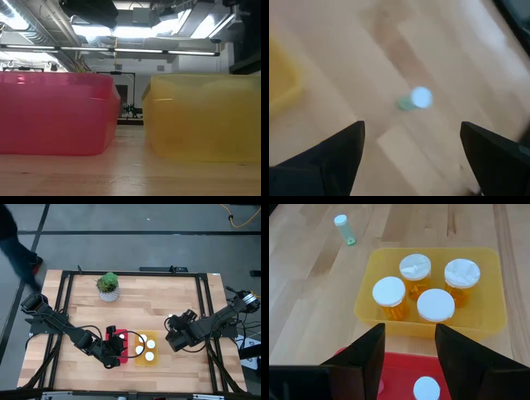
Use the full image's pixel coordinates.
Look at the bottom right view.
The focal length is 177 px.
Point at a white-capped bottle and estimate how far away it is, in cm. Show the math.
Pixel: (426, 388)
Endpoints: (413, 387), (439, 387)
Size in the image = 439 - 413 = 26 px
Physical size ≈ 2.7 cm
Depth = focal length × physical size / size in the image = 177 × 2.7 / 26 = 18.4 cm
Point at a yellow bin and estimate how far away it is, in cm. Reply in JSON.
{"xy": [490, 321], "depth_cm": 24.3}
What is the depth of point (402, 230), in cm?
40.1
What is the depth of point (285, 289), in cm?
37.3
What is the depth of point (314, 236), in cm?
44.6
